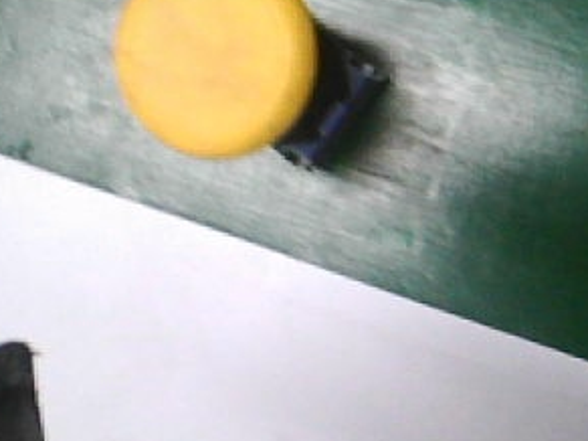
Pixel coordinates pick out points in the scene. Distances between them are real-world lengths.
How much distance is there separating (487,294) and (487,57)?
58 mm

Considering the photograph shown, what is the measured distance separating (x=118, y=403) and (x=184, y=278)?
48mm

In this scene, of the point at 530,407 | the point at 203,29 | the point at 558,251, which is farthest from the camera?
the point at 530,407

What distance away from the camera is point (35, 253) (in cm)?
34.7

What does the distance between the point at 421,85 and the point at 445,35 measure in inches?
0.55

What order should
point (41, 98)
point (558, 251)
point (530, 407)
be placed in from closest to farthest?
point (558, 251) < point (41, 98) < point (530, 407)

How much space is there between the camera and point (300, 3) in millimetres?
180

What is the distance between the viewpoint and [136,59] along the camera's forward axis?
0.184 meters

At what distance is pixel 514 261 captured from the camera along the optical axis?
24.3cm

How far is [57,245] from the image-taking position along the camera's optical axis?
345 millimetres

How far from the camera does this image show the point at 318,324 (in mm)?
328

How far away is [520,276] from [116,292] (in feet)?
0.499

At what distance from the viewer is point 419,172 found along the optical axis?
24.6 cm

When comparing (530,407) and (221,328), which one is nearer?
(530,407)

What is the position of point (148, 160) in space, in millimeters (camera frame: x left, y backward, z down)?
(38, -262, -16)

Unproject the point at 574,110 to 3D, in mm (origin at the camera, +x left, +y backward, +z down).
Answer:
(-68, -237, -27)

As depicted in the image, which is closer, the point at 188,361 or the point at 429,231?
the point at 429,231

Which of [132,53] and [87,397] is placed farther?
[87,397]

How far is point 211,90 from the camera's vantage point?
0.180 m

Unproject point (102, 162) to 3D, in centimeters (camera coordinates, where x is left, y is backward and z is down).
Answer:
(5.0, -26.5, -1.5)

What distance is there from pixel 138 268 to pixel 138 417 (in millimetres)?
49

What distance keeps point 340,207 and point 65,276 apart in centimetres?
13.1

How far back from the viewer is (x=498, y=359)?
0.316 m
